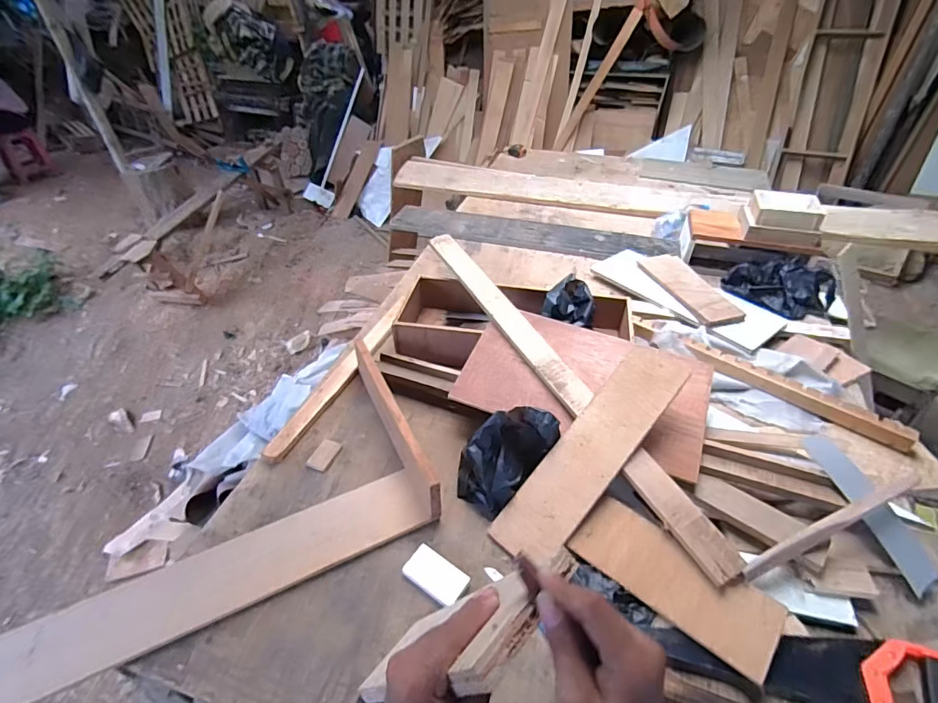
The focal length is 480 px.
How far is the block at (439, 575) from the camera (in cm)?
77.1
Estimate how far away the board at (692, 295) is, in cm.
133.2
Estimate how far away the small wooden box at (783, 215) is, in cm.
139.9
